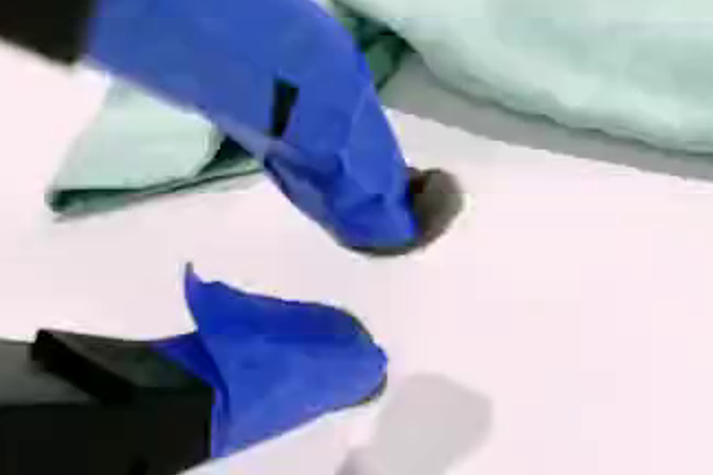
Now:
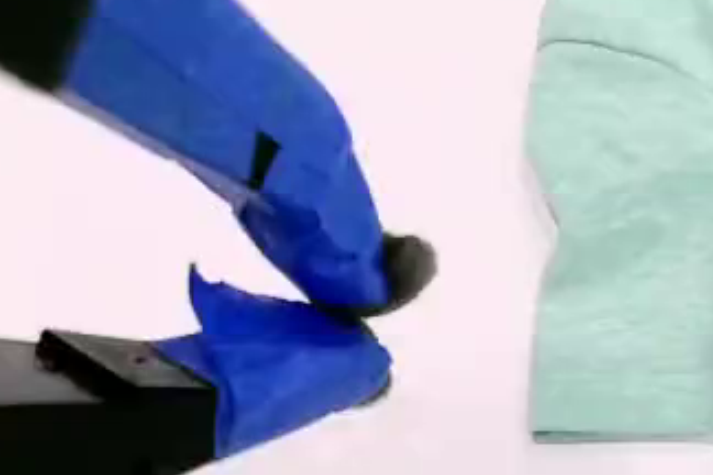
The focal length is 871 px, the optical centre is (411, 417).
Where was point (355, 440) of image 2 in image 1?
out of view
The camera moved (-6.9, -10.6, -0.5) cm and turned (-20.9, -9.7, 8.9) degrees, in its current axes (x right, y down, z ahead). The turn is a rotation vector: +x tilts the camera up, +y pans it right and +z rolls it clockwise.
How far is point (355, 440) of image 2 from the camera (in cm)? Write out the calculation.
Match in image 1: out of view, so can't triangulate
Estimated depth ≈ 20.7 cm
